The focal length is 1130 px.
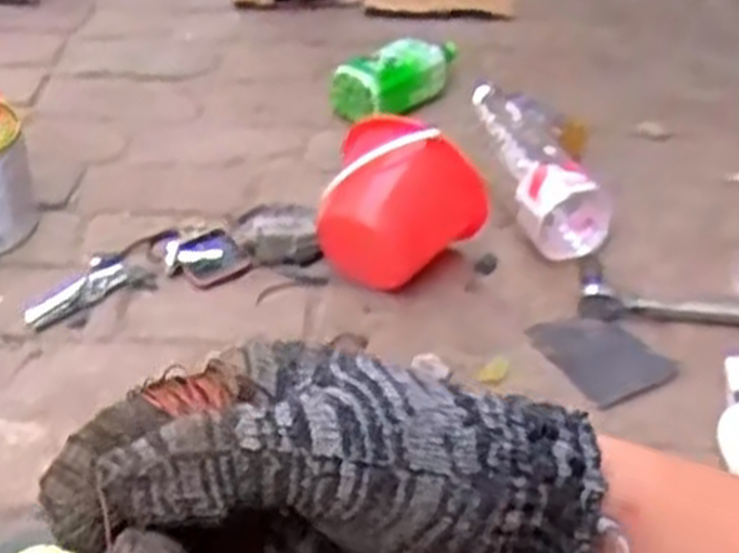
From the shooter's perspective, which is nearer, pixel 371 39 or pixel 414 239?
pixel 414 239

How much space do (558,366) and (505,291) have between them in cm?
11.1

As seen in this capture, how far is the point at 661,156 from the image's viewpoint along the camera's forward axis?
4.969 feet

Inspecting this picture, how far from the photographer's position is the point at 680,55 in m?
1.735

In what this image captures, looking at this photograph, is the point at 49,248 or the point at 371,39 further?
the point at 371,39

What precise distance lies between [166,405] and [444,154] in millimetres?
944

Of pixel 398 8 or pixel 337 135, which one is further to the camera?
pixel 398 8

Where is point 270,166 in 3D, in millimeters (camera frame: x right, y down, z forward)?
(-128, -142, 1456)

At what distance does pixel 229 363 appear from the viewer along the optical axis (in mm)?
303

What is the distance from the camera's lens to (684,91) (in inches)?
64.06

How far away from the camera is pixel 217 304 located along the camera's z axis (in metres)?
1.234

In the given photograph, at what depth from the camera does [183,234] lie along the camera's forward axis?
133.9cm

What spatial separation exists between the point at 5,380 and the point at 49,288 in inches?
5.48

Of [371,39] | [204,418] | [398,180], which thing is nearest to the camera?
[204,418]

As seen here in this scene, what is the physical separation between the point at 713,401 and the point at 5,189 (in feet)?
2.614

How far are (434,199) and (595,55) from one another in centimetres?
68.2

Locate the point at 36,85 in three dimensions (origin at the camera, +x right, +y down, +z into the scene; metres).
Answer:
(-0.487, -0.280, 1.631)

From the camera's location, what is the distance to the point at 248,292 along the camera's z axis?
125.3 centimetres

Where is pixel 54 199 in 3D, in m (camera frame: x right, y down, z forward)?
(-0.391, -0.096, 1.389)

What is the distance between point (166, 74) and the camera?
1.675 metres

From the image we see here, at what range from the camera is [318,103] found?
1606mm

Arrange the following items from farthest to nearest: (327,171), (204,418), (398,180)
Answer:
(327,171), (398,180), (204,418)

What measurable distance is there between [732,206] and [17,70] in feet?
3.337
